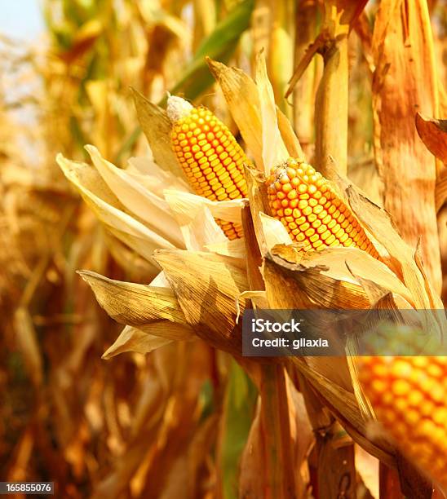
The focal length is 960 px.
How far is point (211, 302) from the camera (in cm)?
68.8
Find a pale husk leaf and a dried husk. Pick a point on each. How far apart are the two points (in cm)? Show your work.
Pale husk leaf: at (269, 120), depth ≈ 72.3 cm
Dried husk: at (140, 306), depth ≈ 68.3 cm
Difference across the image ≈ 16.6 cm
Depth difference = 72.3 - 68.3 = 4.0 cm
Straight-line distance = √(difference across the image² + depth difference²) = √(16.6² + 4.0²) = 17.1 cm
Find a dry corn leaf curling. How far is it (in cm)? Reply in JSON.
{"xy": [207, 294], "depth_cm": 68.7}
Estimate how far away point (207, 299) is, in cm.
68.7
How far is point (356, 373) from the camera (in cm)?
62.6
